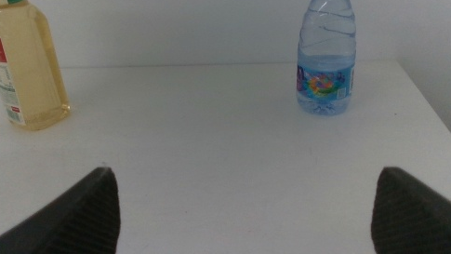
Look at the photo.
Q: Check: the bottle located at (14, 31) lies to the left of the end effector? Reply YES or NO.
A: YES
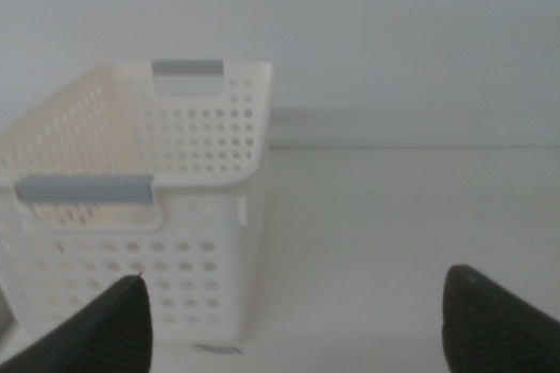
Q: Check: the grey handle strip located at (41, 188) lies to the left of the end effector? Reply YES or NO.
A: YES
